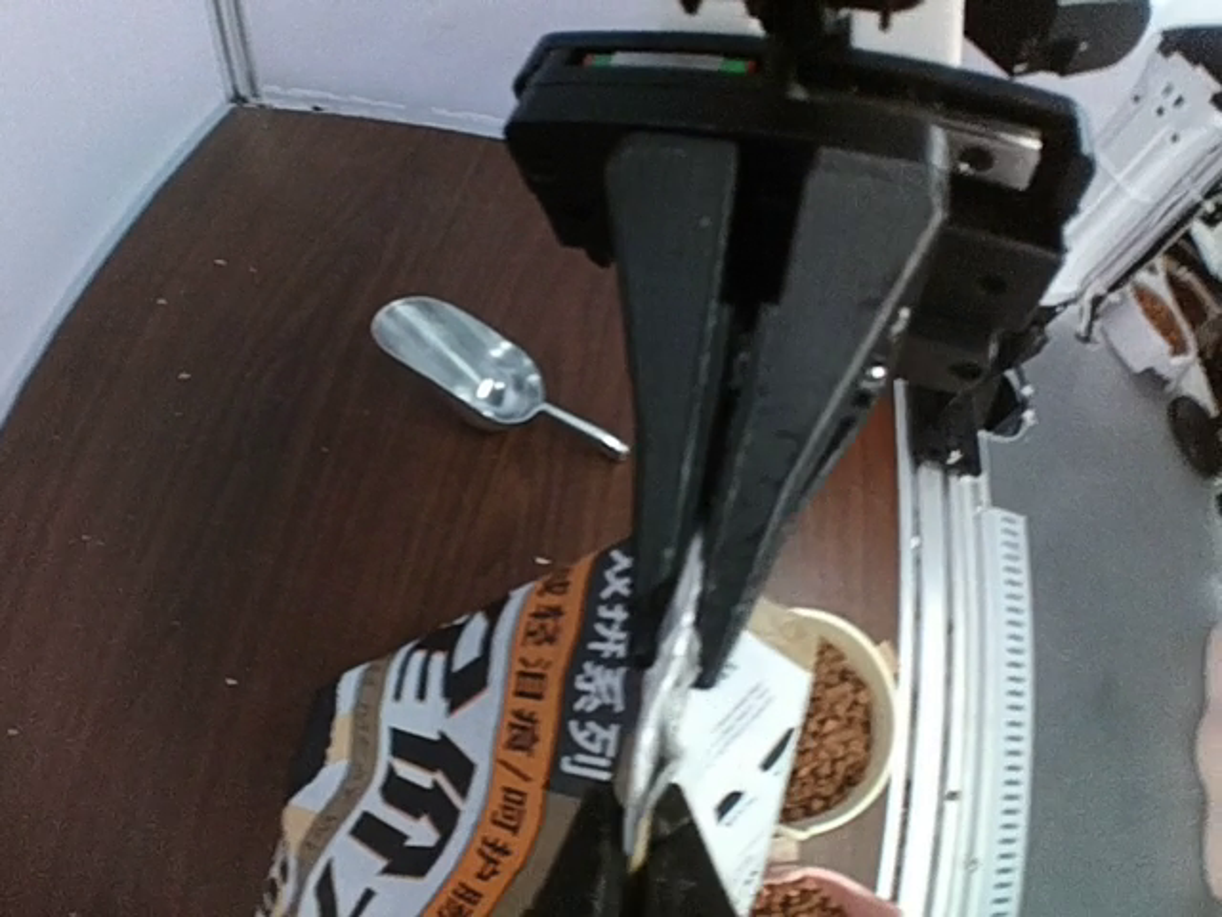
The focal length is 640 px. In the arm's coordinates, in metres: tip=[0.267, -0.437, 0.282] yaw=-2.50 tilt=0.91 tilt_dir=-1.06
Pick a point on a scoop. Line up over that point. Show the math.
Scoop: at (489, 377)
Spot straight below the gripper: (550, 793)
Error right in the picture ≈ -0.053 m
Error up in the picture ≈ 0.242 m
Picture right, in the arm's axes = (cos(yaw), sin(yaw)) = (cos(-2.50), sin(-2.50)) = (-0.801, -0.598)
Picture up, in the arm's axes = (-sin(yaw), cos(yaw)) = (0.598, -0.801)
Move = error right × picture right + error up × picture up = -0.053 × (-0.801, -0.598) + 0.242 × (0.598, -0.801) = (0.187, -0.162) m
Goal = tip + move = (0.267, -0.437) + (0.187, -0.162) = (0.454, -0.599) m
Distance to move = √(0.187² + (-0.162)²) = 0.247 m
Already lined up (within 0.02 m)? 0.247 ≥ 0.02, so no
